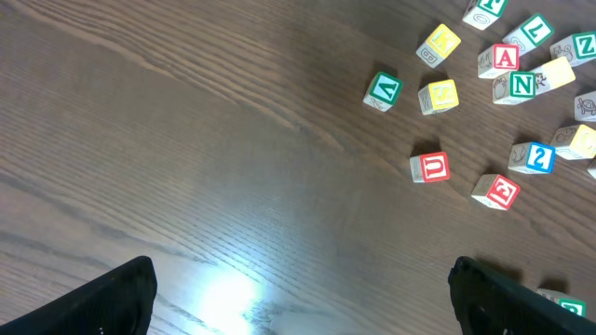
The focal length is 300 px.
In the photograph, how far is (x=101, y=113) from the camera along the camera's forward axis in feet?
1.17

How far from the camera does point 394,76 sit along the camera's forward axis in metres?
0.36

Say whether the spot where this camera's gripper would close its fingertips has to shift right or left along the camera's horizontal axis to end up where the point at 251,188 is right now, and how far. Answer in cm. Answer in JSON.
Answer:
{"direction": "left", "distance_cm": 5.6}

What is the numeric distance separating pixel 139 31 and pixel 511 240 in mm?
514

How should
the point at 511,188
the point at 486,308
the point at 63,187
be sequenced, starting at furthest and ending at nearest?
the point at 63,187 → the point at 511,188 → the point at 486,308

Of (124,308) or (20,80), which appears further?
(20,80)

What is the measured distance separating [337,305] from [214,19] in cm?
37.2

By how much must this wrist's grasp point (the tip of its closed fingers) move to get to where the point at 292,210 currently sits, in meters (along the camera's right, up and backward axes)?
(-0.008, -0.017, -0.260)

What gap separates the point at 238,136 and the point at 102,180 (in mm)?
168

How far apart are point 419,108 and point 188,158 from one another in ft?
0.93

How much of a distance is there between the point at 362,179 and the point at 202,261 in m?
0.21

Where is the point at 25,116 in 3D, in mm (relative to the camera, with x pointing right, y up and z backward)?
(-326, 61, -355)

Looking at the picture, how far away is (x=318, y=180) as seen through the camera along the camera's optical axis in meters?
0.36

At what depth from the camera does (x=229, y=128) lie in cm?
35.9

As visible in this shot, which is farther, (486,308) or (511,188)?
(511,188)

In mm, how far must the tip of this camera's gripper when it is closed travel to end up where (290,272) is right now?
271

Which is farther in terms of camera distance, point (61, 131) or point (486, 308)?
point (61, 131)

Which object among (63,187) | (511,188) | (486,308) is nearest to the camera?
(486,308)

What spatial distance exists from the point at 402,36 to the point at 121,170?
0.37 m

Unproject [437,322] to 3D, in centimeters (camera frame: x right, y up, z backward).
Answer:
(16.0, -18.2, -35.2)

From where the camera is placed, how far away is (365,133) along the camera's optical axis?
1.185 feet

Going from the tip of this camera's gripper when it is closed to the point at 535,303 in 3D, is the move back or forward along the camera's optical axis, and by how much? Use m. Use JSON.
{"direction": "back", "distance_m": 0.031}

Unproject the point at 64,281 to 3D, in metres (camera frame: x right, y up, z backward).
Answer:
(-0.273, -0.132, -0.346)

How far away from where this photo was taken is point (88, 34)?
361mm

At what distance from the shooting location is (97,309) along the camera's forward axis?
7.0cm

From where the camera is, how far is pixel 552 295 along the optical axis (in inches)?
13.59

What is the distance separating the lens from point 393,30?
0.37 metres
